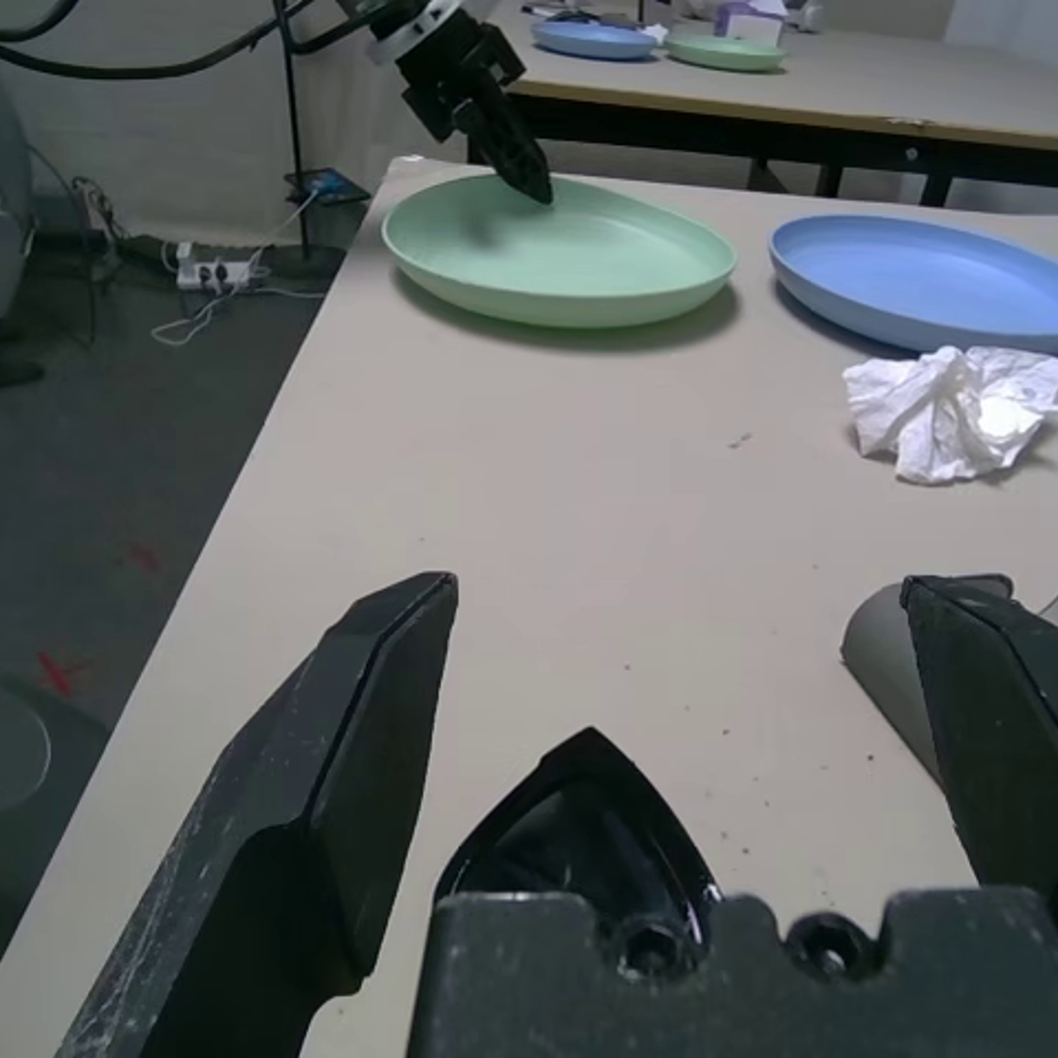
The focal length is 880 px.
After turning this image 90 degrees to the left, is the white tissue in the bottom or top half?
Answer: Top
If every pixel's x were replaced by width minus x, which side would the pale blue plate near column 911, row 285 land on, right or left?
Answer: Left
If you faced the camera, which of your ears, right or left, would be nearer to the white tissue?
Answer: Left
